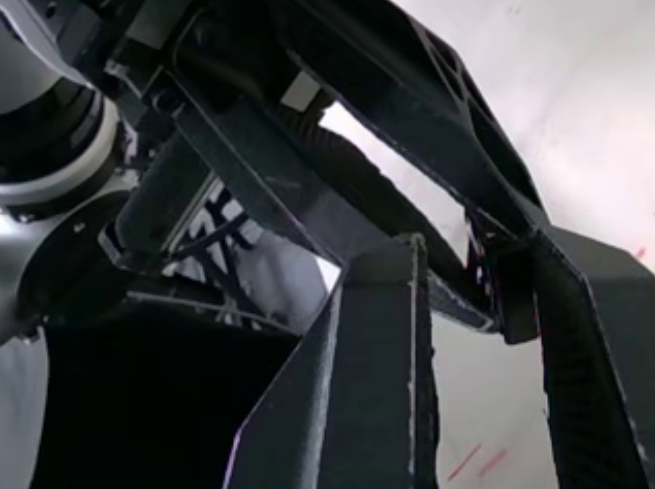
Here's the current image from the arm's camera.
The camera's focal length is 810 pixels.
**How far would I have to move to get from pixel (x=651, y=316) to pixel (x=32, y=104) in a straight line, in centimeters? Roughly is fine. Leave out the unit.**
25

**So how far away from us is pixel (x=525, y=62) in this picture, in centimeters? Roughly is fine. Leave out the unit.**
35

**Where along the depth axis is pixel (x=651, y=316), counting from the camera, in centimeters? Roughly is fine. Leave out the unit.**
7

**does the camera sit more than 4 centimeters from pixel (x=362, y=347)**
Yes

